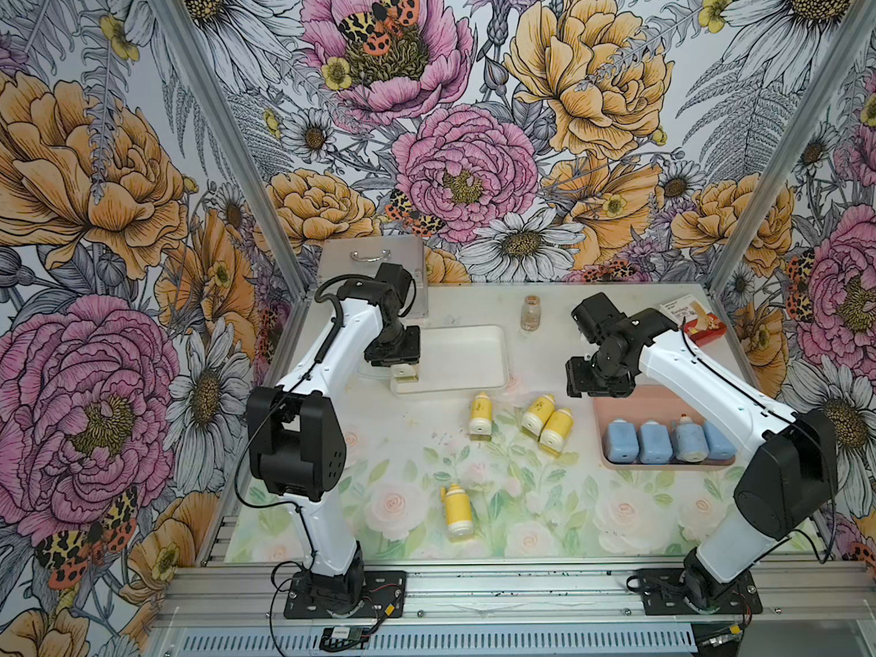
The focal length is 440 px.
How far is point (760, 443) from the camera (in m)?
0.452
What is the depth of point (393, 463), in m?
0.914
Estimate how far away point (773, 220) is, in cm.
102.8
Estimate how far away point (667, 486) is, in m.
0.877
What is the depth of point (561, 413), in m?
0.893
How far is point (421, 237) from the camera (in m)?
1.150
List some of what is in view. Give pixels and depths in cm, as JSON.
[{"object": "aluminium rail frame", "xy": [866, 589], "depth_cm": 78.3}, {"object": "small glass bottle", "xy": [530, 316], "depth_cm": 112.7}]
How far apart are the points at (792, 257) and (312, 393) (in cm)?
101.5
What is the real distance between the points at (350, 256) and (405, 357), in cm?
39.1
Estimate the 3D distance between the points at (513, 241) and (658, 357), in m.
0.676
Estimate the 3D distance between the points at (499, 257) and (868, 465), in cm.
89.6
